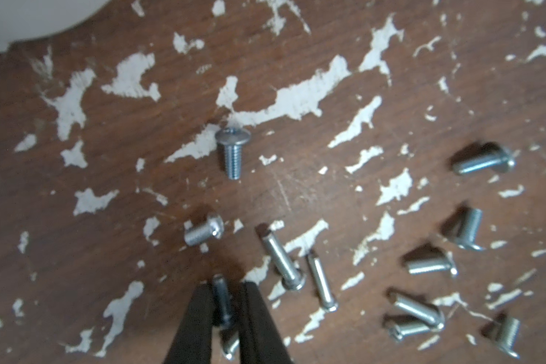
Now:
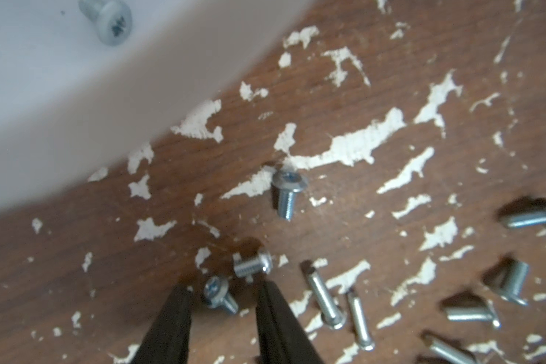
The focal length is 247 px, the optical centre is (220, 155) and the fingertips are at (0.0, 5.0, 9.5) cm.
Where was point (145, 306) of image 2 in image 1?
[93, 286]
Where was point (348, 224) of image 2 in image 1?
[301, 182]
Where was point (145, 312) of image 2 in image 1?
[95, 292]
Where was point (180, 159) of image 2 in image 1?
[116, 122]
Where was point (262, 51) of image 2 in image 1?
out of view
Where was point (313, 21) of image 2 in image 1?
out of view
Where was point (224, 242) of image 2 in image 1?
[173, 210]
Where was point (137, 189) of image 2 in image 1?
[71, 157]
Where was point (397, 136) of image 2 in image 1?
[343, 85]
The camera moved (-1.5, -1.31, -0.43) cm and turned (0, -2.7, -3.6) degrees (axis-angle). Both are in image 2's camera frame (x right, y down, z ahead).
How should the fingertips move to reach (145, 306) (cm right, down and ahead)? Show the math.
Match in image 1: (93, 286)
Lens distortion: small
Without the rotation = (93, 286) rotated by (0, 2.7, 3.6) degrees = (100, 275)
Shift in x = 100 - 145 = -45 px
Pixels from centre = 100 - 220 = -120 px
Depth = (focal length · move right - pixels from centre · move ahead) / shift = (247 · (-1.5) - (-120) · (-0.43)) / (-45) = (-370.5 - 51.6) / (-45) = -422.1 / (-45) = 9.4 cm
Right of the camera ≈ -2.9 cm
Down from the camera ≈ 5.4 cm
From the fingertips = (right, down, depth) - fingertips = (-2.9, 5.4, 9.4) - (0.0, 5.0, 9.5) = (-2.9, 0.4, -0.1) cm
If I closed now, would that point be between the fingertips? maybe
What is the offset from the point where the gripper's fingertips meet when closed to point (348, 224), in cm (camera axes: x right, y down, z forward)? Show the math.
Match in image 1: (301, 182)
Lens distortion: small
Without the rotation = (301, 182) rotated by (0, 2.7, 3.6) degrees = (312, 188)
Shift in x = 312 - 348 = -36 px
Pixels from centre = 312 - 220 = 92 px
Depth = (focal length · move right - pixels from centre · move ahead) / shift = (247 · (-1.5) - 92 · (-0.43)) / (-36) = (-370.5 - (-39.56)) / (-36) = -330.94 / (-36) = 9.2 cm
Right of the camera ≈ 4.7 cm
Down from the camera ≈ 2.4 cm
From the fingertips = (right, down, depth) - fingertips = (4.7, 2.4, 9.2) - (0.0, 5.0, 9.5) = (4.7, -2.6, -0.3) cm
If I closed now, would that point be between the fingertips? no
